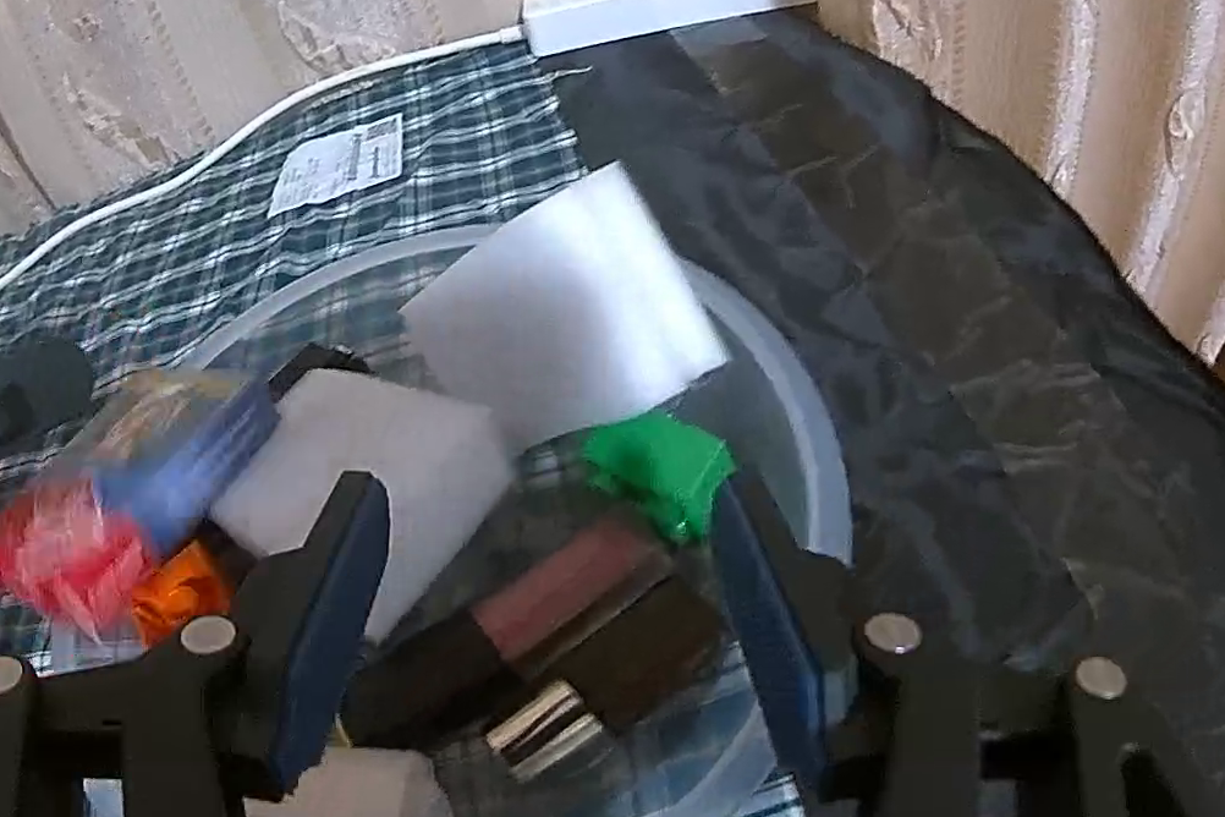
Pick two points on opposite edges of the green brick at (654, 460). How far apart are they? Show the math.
Physical size ~ 2.4 cm
Edge pixels: (632, 506), (676, 418)
Apparent size = sqrt((676 - 632)**2 + (506 - 418)**2) = 98 px
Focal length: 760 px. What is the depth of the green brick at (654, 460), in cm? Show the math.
Distance = focal length * physical size / apparent size = 760 * 2.4 / 98 = 18.6 cm
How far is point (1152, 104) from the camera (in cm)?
46.8
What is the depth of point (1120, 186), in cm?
53.1
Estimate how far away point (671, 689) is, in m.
0.153
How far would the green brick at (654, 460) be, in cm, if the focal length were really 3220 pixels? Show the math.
Distance = focal length * physical size / apparent size = 3220 * 2.4 / 98 = 78.9 cm
